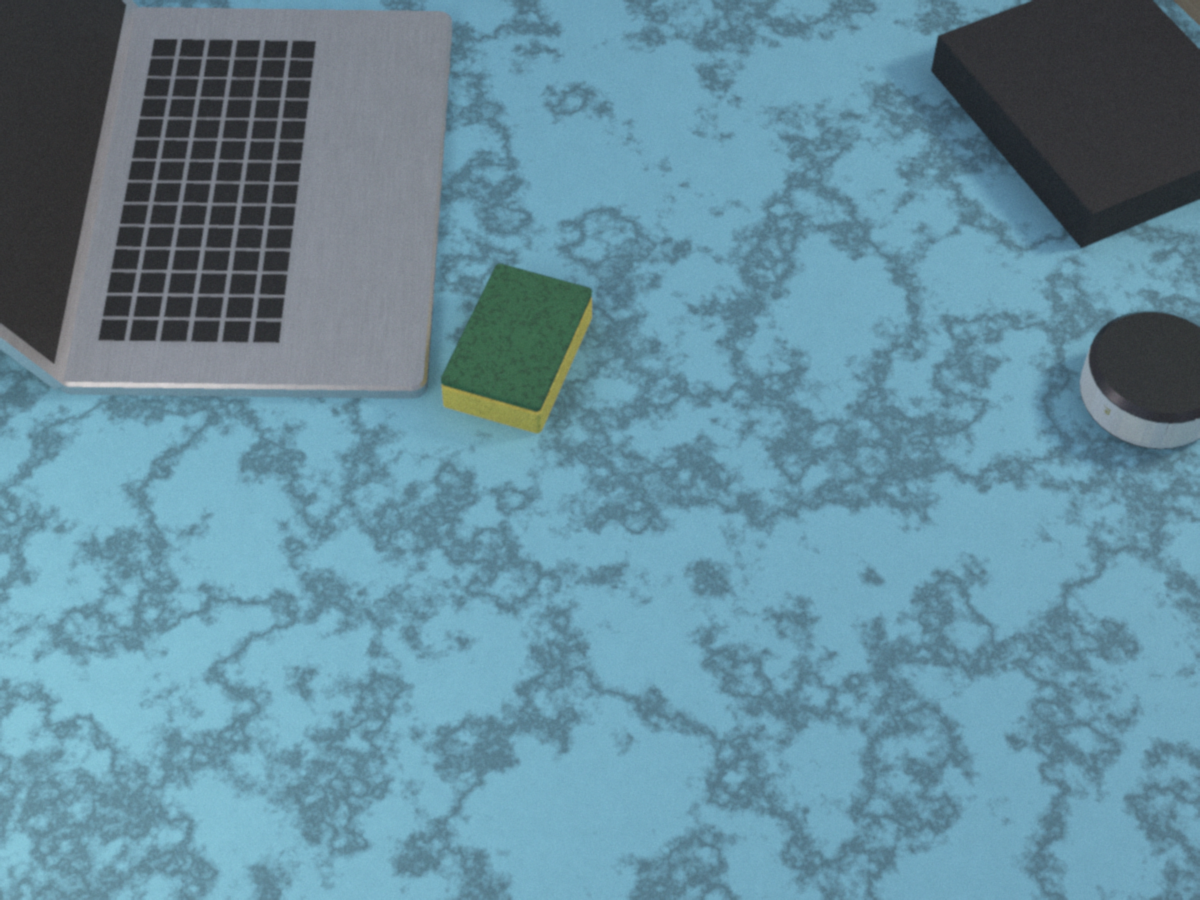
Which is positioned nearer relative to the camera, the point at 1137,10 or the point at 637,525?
the point at 637,525

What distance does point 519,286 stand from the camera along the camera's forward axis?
4.205 feet

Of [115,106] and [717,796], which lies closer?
[717,796]

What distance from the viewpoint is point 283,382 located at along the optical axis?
1.26 meters

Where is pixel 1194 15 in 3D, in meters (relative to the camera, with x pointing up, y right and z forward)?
(0.370, 0.507, 1.769)

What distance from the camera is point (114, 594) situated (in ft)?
3.89

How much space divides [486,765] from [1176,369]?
47.7cm

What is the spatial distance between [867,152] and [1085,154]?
5.63 inches

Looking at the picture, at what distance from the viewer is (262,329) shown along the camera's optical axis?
128.0cm

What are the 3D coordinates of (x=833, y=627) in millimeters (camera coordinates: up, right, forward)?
(-101, 132, 1177)

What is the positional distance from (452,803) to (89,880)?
0.19 metres

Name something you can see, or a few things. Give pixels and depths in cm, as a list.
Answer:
- sponge [517, 348]: 125.4 cm

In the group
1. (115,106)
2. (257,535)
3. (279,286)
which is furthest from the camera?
(115,106)

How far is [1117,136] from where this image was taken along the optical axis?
1.35 meters

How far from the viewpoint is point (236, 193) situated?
52.94 inches

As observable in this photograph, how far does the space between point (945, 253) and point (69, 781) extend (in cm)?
63.3

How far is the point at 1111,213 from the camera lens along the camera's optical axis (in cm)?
132.6

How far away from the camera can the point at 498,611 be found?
1.18 m
